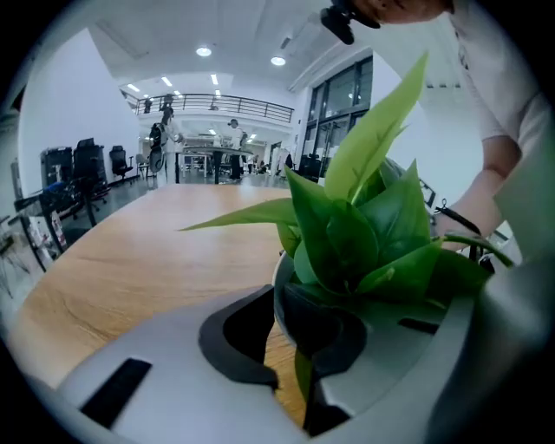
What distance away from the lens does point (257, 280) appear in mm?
199

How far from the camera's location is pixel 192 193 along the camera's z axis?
57.5 cm

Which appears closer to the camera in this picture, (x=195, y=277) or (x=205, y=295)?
(x=205, y=295)

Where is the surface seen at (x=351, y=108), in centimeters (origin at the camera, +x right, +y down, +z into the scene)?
(212.1, -321.4, 276.7)

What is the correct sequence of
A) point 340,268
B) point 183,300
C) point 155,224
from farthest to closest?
point 155,224
point 183,300
point 340,268

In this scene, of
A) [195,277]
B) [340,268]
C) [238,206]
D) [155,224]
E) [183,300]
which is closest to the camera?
[340,268]

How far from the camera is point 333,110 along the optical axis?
360.8cm

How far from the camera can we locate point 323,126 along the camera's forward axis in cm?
415.0

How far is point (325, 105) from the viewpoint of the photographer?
401.0cm

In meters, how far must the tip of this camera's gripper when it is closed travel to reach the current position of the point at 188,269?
0.180

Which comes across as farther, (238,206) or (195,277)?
(238,206)

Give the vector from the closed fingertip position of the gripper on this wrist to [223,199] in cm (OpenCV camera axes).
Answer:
(-24.6, -14.5, 43.7)

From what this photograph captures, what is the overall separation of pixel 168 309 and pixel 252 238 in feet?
0.708

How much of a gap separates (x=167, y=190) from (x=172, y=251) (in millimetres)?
580

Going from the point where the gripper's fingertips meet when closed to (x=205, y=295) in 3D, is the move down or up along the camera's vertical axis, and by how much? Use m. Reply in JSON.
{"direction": "down", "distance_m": 0.052}

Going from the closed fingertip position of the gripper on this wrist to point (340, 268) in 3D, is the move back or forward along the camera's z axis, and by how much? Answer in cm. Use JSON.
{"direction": "back", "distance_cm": 3.0}

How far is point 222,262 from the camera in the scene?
221 millimetres

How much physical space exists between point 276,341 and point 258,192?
2.352ft

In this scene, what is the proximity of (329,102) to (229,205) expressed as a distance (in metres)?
5.951

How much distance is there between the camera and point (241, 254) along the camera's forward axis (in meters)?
0.250

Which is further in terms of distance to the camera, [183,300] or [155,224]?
[155,224]

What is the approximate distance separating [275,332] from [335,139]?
4.973m

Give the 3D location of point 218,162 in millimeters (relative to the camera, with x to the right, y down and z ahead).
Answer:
(-693, -680, 1379)

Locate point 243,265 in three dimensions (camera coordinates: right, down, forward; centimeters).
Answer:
(-6.2, 8.1, 22.4)

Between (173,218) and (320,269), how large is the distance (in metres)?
0.419

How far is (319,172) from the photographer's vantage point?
411.2 centimetres

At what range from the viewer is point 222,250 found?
25.1 centimetres
